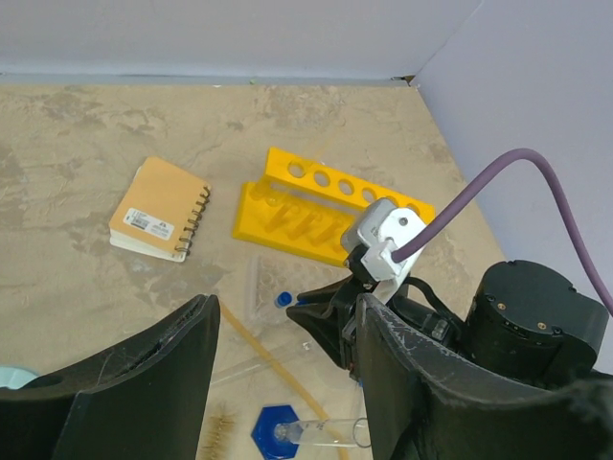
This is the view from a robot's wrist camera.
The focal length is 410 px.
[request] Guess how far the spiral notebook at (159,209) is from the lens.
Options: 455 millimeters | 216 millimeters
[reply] 455 millimeters
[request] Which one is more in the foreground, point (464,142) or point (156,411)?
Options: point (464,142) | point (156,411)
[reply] point (156,411)
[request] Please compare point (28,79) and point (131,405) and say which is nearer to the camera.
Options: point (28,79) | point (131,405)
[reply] point (131,405)
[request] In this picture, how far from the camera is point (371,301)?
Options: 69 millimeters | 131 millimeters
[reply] 131 millimeters
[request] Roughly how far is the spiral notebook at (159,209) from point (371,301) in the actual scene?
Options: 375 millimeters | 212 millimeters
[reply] 375 millimeters
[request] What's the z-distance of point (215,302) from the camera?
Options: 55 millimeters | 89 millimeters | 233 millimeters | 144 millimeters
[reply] 144 millimeters
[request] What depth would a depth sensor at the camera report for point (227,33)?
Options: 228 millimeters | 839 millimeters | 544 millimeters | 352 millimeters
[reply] 544 millimeters
